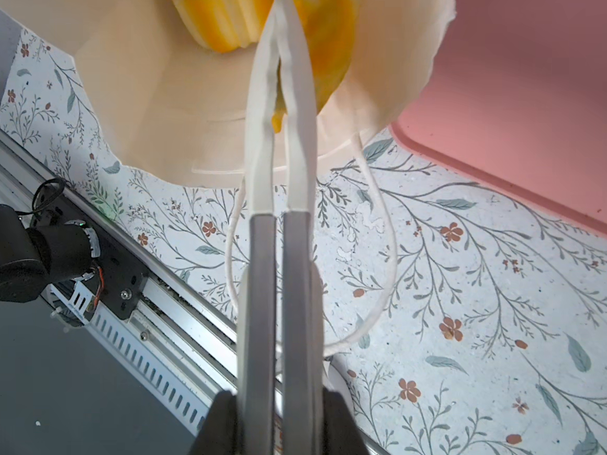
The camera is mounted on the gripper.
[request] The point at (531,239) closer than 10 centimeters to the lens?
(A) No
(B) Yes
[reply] (A) No
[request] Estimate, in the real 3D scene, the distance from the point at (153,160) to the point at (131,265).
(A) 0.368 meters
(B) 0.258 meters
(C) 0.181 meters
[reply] (B) 0.258 meters
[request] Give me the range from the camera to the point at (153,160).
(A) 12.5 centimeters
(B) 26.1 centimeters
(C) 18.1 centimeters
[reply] (C) 18.1 centimeters
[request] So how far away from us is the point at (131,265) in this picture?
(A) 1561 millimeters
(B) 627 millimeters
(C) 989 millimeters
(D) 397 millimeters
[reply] (D) 397 millimeters
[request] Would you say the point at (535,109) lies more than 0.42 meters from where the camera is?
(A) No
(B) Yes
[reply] (A) No
